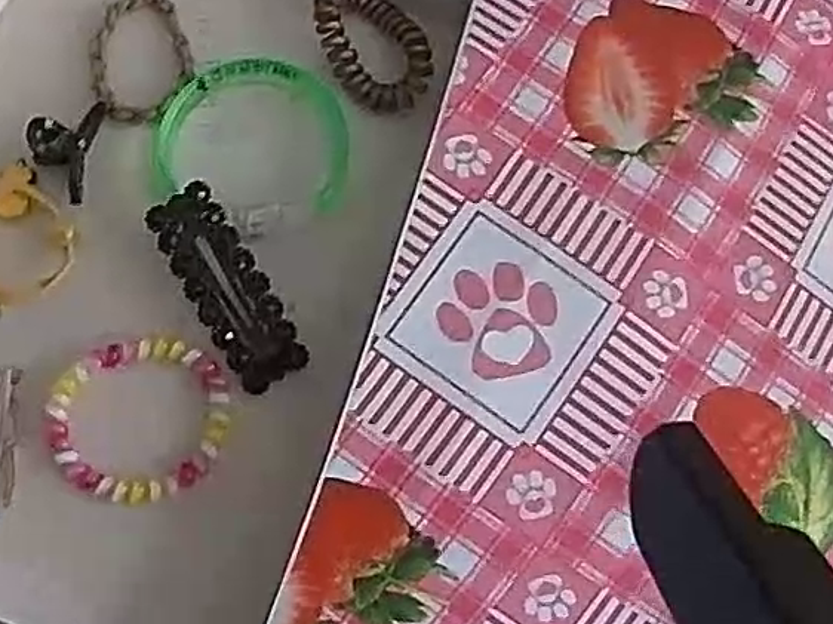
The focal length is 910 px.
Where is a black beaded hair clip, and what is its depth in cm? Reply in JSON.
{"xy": [221, 276], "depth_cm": 35.5}
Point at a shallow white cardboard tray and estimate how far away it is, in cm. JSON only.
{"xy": [163, 596], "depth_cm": 33.0}
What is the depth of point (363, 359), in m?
0.325
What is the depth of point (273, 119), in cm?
38.7
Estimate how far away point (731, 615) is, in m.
0.081
